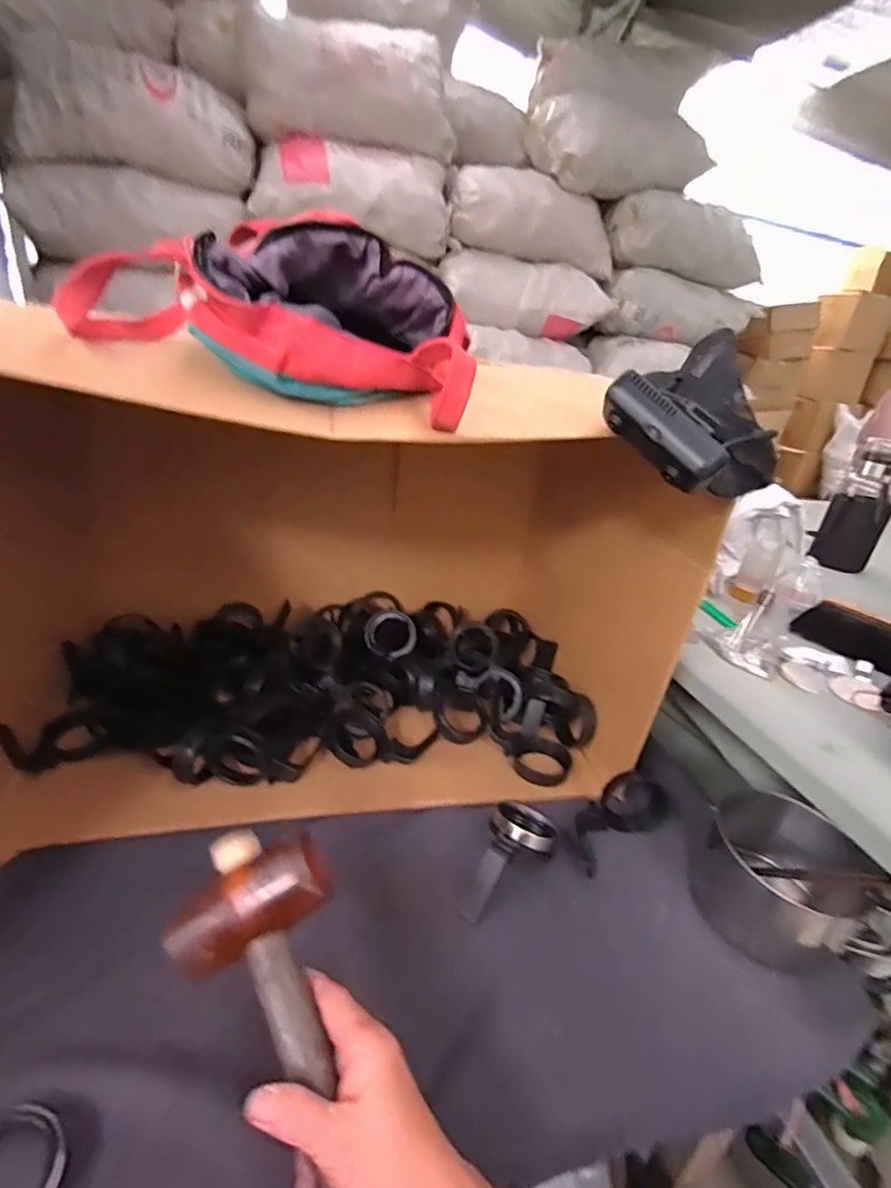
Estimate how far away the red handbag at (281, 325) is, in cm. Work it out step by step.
Opposite edges: (69, 269), (475, 369)
Physical span ≈ 34.9 cm
Span in the image = √((475 − 69)² + (369 − 269)²) = 418 px
Focal length ≈ 550 px
Distance = focal length × physical span ÷ span in the image = 550 × 34.9 ÷ 418 = 45.9 cm
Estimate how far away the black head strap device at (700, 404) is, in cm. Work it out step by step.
Opposite edges: (703, 338), (763, 488)
Physical span ≈ 13.3 cm
Span in the image = √((763 − 703)² + (488 − 338)²) = 162 px
Distance = focal length × physical span ÷ span in the image = 550 × 13.3 ÷ 162 = 45.2 cm
